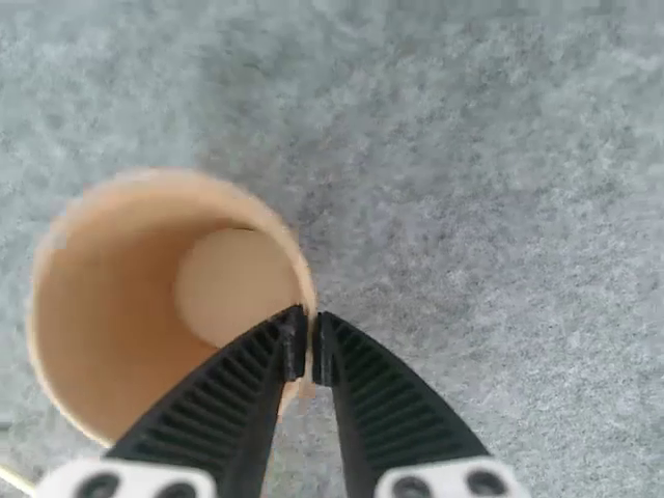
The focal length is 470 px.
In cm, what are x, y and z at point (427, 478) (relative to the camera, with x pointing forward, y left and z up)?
(7.5, -1.4, -3.6)

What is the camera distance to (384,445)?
0.281ft

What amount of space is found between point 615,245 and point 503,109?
0.255ft

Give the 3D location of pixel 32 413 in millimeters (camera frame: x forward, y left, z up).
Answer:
(235, 156, -83)

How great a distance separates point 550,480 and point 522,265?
0.399 ft

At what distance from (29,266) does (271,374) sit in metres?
0.166

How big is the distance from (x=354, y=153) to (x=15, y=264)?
161mm

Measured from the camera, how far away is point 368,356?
111 millimetres

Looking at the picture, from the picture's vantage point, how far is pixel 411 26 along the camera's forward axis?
0.179 m

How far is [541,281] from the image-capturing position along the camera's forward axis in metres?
0.208

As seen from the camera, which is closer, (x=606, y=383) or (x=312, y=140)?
(x=312, y=140)

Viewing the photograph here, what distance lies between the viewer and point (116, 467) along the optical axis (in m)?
0.074

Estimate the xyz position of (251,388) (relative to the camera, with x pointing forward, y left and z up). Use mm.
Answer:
(101, 20, -30)

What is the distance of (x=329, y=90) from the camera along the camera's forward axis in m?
0.186

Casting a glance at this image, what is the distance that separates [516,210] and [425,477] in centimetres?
14.8

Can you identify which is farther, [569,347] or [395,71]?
[569,347]

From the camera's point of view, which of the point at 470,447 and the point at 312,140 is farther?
the point at 312,140

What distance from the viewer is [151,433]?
0.085m

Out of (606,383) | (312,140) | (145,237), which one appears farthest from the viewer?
(606,383)

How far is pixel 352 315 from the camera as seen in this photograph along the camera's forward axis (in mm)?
215

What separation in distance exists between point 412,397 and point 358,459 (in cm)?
1.8

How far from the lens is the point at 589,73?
18.2 cm

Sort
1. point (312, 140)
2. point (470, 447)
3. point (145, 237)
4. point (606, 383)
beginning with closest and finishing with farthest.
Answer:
1. point (470, 447)
2. point (145, 237)
3. point (312, 140)
4. point (606, 383)
